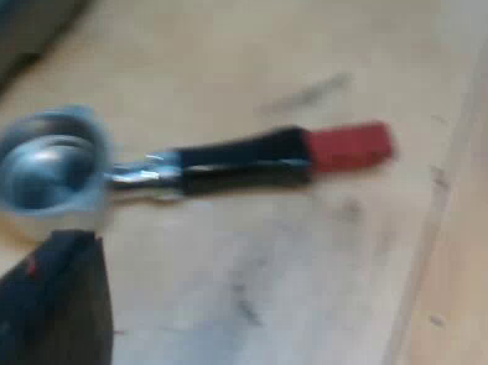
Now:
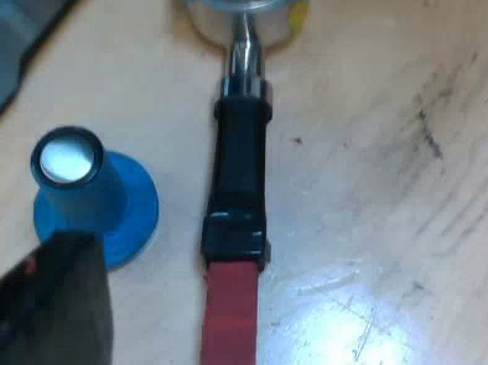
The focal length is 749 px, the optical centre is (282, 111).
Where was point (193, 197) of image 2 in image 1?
out of view
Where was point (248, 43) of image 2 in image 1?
hidden
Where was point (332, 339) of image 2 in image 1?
out of view
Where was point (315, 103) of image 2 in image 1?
[137, 290]
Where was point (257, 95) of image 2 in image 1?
hidden
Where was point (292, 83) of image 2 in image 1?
[115, 274]
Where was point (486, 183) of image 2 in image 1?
[302, 345]
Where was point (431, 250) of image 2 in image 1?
out of view
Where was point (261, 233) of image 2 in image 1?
out of view
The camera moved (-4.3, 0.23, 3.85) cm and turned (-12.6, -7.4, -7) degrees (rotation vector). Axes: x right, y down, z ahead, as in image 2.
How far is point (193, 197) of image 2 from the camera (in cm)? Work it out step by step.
Match in image 1: out of view, so can't triangulate
Estimated depth ≈ 33.0 cm
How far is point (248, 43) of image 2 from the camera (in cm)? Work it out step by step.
Match in image 1: hidden, so can't triangulate
Estimated depth ≈ 33.9 cm
